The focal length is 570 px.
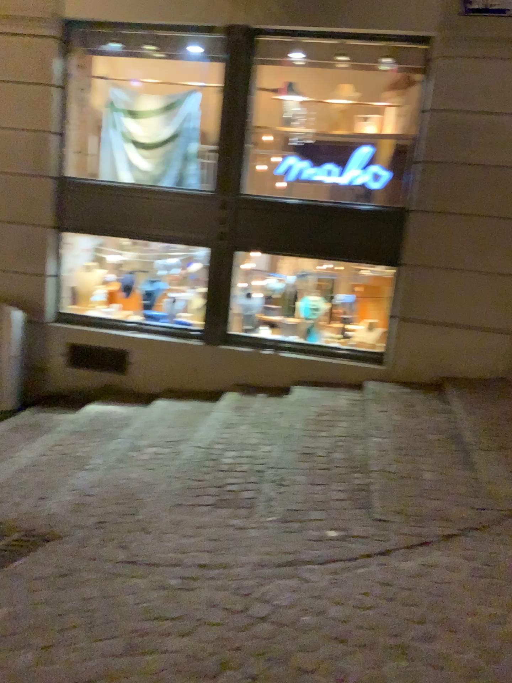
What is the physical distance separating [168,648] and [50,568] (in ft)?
2.83

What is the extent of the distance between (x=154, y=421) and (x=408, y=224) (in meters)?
2.76

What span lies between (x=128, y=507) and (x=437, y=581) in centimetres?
168

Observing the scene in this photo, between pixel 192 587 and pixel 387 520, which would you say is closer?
pixel 192 587

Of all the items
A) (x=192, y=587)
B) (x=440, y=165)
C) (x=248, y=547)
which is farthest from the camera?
(x=440, y=165)

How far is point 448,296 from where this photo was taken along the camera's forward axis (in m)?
4.95

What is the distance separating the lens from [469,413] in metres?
4.25

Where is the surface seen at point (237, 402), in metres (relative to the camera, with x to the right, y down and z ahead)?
(-0.15, 0.60, 4.96)

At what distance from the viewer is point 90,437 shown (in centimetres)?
436

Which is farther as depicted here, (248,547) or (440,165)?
(440,165)

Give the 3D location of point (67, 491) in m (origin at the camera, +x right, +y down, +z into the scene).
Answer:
(-1.13, 0.94, 3.41)

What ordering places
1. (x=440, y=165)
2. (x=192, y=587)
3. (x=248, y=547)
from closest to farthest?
(x=192, y=587) → (x=248, y=547) → (x=440, y=165)

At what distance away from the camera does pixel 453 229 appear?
4.88m

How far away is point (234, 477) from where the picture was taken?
349cm

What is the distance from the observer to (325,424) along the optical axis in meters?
4.30

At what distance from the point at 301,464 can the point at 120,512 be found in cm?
116

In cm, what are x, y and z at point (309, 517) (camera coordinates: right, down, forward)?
(28, 95, 295)

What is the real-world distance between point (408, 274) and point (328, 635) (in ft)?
11.6

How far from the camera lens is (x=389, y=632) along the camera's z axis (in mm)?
2043

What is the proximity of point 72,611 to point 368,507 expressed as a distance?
1546 millimetres

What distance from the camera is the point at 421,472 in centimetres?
338

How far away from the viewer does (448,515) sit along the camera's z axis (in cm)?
290
